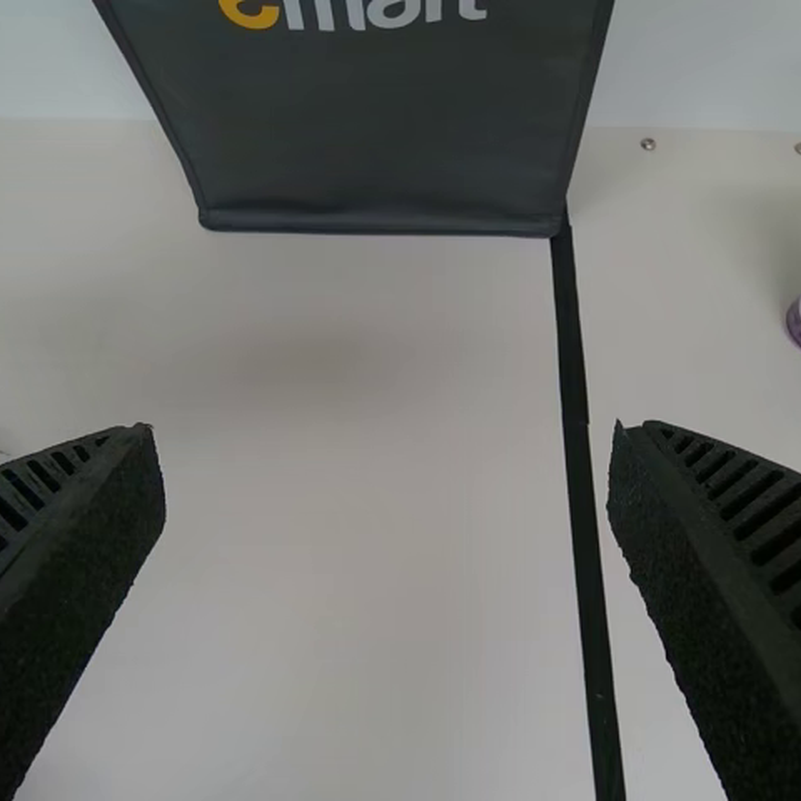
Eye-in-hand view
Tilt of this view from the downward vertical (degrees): 25 deg
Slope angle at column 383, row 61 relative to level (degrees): 89 deg
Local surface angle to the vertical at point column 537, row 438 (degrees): 90 deg
